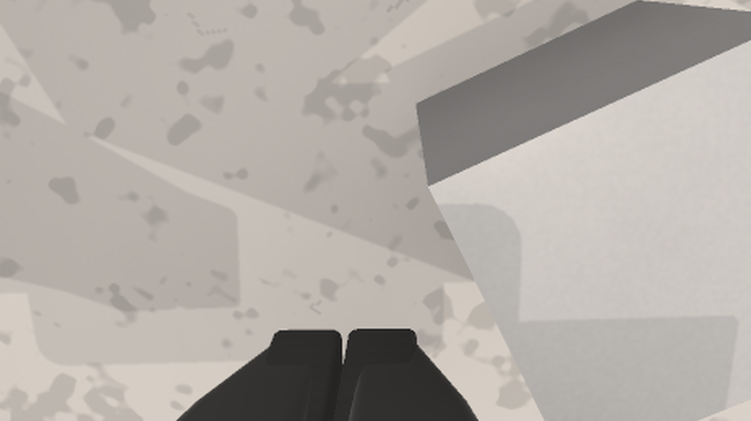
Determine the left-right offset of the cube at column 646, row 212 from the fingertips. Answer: Right: 3.4 centimeters
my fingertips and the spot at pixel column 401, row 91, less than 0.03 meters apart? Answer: Nope
